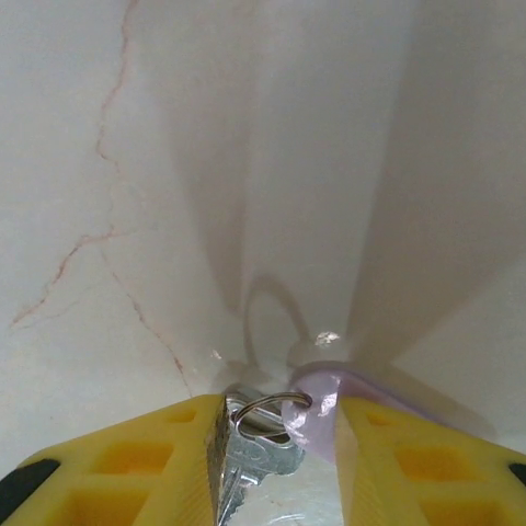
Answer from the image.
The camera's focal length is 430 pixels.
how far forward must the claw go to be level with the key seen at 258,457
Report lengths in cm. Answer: 0.5 centimeters
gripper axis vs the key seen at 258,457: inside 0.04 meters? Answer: Yes
